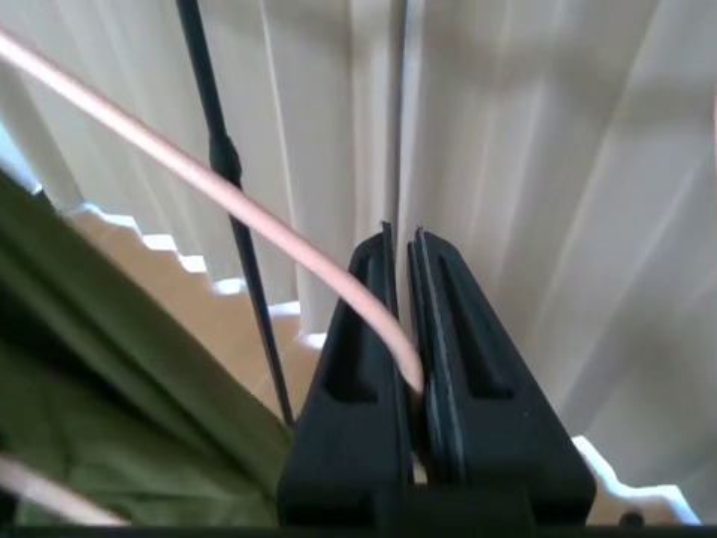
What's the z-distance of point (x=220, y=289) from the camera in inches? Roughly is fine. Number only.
54
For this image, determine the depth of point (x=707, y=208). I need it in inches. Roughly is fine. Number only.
23
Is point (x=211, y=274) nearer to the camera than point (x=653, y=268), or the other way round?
point (x=653, y=268)
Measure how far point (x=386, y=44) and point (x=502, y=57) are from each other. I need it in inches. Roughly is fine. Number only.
6
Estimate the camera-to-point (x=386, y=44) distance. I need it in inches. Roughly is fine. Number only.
24
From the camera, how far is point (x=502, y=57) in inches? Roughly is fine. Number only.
22
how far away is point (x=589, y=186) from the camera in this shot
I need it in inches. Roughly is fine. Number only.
25
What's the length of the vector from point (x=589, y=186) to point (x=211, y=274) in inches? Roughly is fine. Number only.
38
